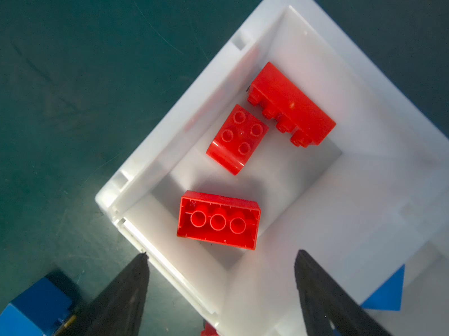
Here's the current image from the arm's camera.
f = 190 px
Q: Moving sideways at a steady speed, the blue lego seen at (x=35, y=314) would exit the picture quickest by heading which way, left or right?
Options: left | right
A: left
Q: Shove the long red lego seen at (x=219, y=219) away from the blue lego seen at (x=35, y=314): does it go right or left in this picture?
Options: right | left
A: right
